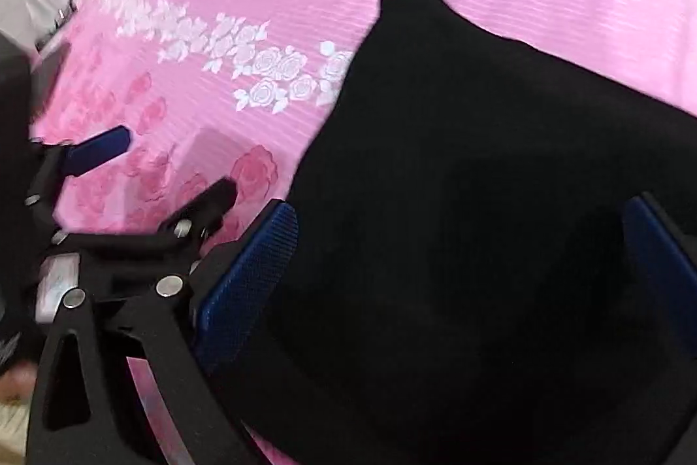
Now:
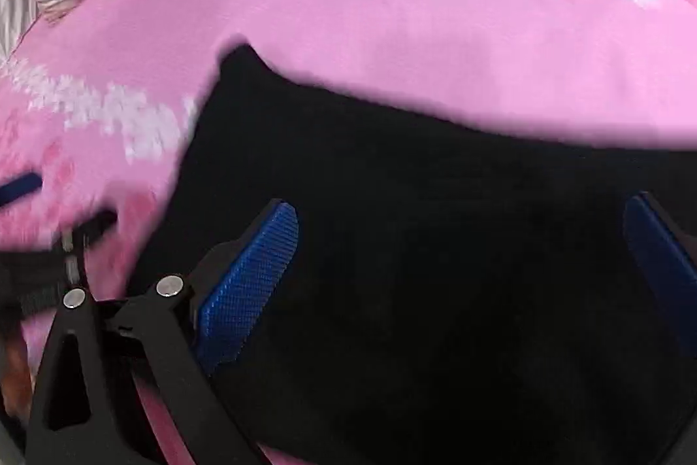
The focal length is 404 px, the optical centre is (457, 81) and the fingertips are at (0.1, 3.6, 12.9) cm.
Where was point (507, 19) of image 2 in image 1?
out of view
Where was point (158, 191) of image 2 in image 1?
[279, 154]
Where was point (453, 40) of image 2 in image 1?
[663, 10]
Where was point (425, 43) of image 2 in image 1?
[631, 8]
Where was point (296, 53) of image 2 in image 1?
out of view
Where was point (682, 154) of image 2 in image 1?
out of view
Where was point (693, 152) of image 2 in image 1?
out of view
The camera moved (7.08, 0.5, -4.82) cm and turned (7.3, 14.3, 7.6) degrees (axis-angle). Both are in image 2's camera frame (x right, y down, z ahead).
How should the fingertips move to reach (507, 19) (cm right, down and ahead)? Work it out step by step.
In image 1: out of view, so can't triangulate
Estimated depth ≈ 33.4 cm
Right of the camera = (x - centre x) · depth / focal length = (507 - 457) · 33.4 / 404 = 4.1 cm
Down from the camera = (y - centre y) · depth / focal length = (19 - 81) · 33.4 / 404 = -5.1 cm
From the fingertips = (right, down, depth) - fingertips = (4.1, -5.1, 33.4) - (0.1, 3.6, 12.9) = (4.0, -8.7, 20.5) cm
Between the fingers? no
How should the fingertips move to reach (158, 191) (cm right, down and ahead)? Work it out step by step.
In image 1: (279, 154)
Lens distortion: too large to triangulate
Estimated depth ≈ 22.9 cm
Right of the camera ≈ -22.1 cm
Down from the camera ≈ 8.2 cm
From the fingertips = (right, down, depth) - fingertips = (-22.1, 8.2, 22.9) - (0.1, 3.6, 12.9) = (-22.2, 4.6, 10.0) cm
Between the fingers? no
